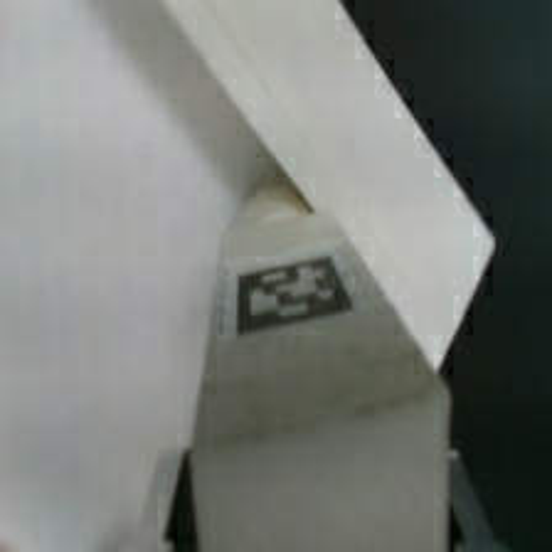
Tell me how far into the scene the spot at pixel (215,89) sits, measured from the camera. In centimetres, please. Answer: 12.3 cm.
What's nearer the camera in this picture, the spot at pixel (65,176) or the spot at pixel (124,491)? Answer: The spot at pixel (65,176).
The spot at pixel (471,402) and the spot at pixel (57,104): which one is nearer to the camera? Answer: The spot at pixel (57,104).
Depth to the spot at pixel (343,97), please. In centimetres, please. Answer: 10.2 cm.
